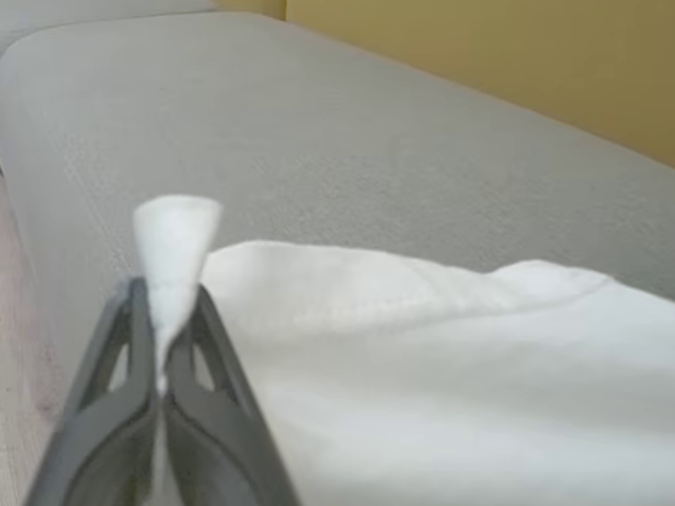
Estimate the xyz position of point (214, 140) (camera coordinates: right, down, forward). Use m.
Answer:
(-0.119, -0.110, 0.681)

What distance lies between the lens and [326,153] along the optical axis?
0.656m

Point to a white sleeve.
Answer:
(504,446)

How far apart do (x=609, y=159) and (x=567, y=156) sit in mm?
40

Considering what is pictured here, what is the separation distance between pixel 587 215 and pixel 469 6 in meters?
0.509

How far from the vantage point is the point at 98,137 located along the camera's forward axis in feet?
2.371

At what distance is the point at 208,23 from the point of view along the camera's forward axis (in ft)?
3.873

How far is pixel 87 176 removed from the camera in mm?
664

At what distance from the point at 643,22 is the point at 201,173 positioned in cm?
48.9

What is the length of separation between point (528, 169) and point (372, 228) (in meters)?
0.188

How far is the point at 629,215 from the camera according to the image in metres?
0.611

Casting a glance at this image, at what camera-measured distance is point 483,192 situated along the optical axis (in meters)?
0.611

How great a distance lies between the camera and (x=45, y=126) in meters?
0.820

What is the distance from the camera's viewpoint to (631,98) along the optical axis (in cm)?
82.7

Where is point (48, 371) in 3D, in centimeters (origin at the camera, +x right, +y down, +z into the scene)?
(-38.7, 16.3, 90.3)
